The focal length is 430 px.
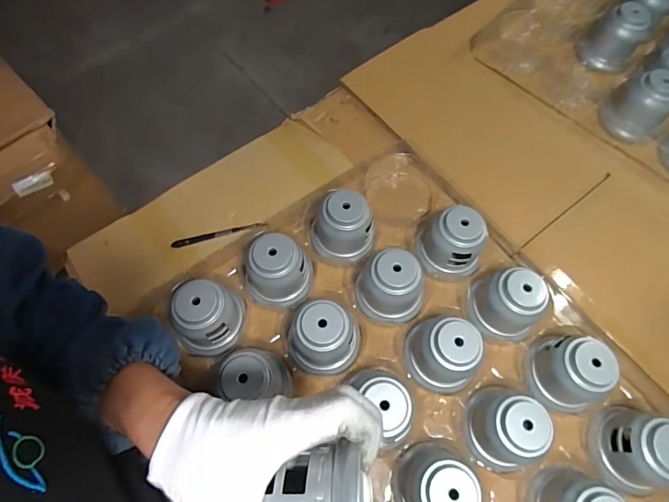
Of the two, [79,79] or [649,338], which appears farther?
[79,79]

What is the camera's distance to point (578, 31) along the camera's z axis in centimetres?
75.6

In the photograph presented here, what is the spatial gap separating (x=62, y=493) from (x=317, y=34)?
1956mm

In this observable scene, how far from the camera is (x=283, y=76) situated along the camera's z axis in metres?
1.982

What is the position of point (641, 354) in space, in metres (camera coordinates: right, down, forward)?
(0.405, 0.136, 0.562)

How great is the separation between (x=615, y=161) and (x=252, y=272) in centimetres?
58.7

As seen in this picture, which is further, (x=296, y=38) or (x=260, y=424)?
(x=296, y=38)

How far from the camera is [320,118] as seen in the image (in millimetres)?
713

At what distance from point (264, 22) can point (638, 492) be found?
2.014 m

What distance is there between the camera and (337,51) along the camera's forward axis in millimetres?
1855

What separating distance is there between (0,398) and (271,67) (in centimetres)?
200.2

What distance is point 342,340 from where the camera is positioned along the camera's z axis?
48.1 centimetres

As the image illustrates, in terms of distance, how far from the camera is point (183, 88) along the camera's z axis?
5.445 ft

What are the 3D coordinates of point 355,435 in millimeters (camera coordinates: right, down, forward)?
(12, 104, 242)

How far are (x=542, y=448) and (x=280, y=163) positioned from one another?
1.673ft

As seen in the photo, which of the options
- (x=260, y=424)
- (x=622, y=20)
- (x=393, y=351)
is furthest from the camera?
(x=622, y=20)

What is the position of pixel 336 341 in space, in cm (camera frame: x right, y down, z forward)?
(0.2, 10.1, 47.7)

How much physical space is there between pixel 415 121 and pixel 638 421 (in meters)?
0.606

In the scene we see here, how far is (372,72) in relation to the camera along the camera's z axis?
31.86 inches

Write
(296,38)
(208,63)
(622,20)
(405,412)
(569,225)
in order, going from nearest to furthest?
1. (405,412)
2. (569,225)
3. (622,20)
4. (208,63)
5. (296,38)

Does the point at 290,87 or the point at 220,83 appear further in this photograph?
the point at 290,87

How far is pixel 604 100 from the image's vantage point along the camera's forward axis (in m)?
0.685

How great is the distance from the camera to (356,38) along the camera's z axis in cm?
181.5
